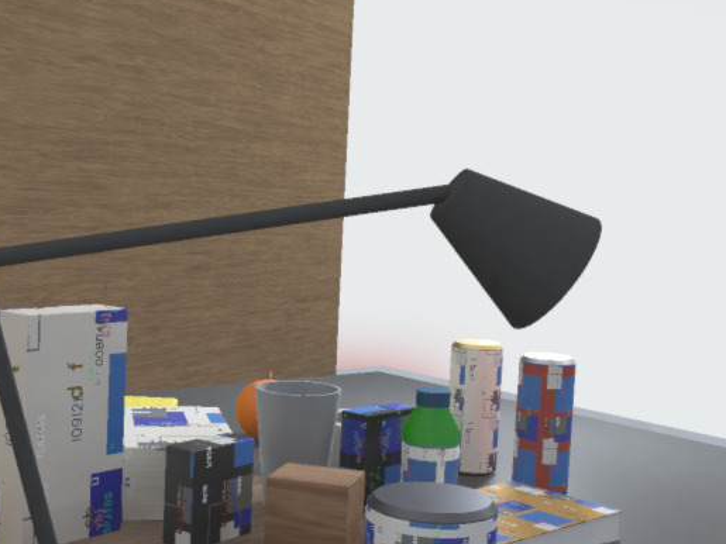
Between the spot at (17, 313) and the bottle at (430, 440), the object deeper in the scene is the bottle at (430, 440).
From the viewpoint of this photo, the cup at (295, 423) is 96.1 centimeters away.
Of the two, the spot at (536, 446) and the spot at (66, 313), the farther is the spot at (536, 446).
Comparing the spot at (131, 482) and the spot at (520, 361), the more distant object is the spot at (520, 361).
